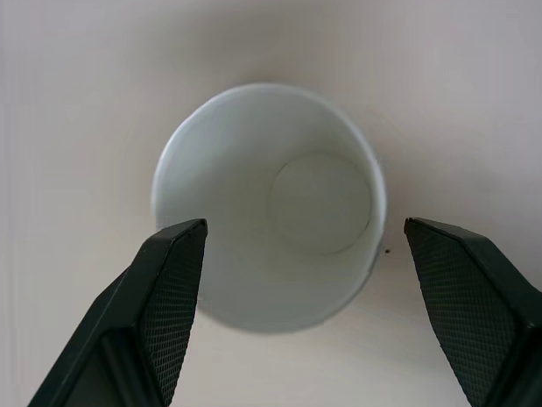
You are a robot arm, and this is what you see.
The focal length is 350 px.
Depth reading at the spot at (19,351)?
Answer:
That's 28.5 cm.
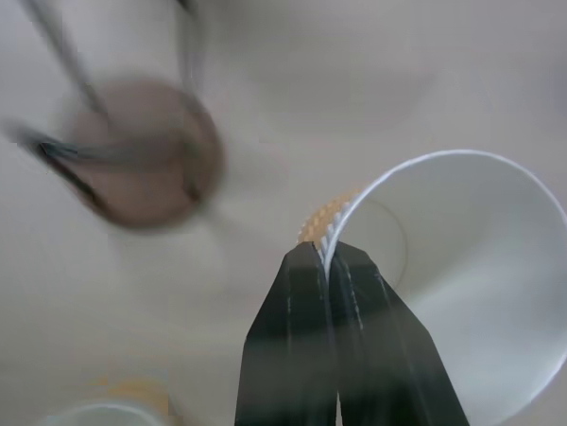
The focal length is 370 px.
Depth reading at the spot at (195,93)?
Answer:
That's 26.7 cm.
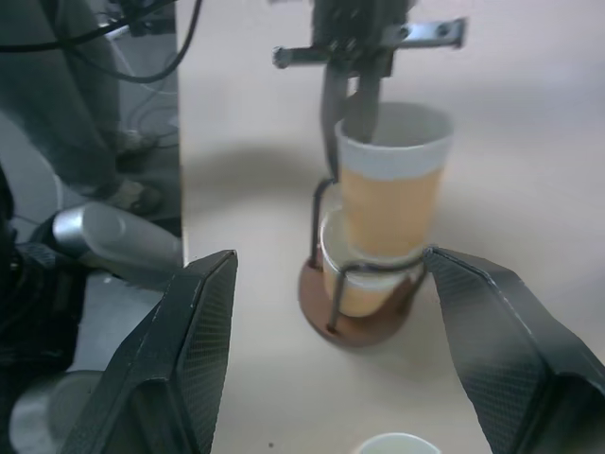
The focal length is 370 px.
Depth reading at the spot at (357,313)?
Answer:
That's 31.6 cm.
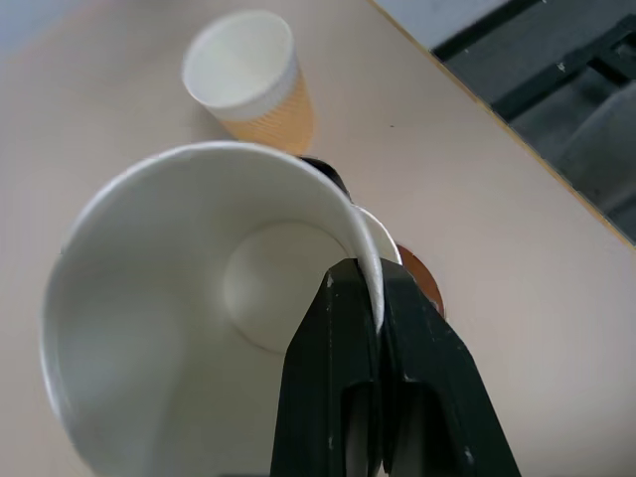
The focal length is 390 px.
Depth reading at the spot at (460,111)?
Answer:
That's 27.0 cm.
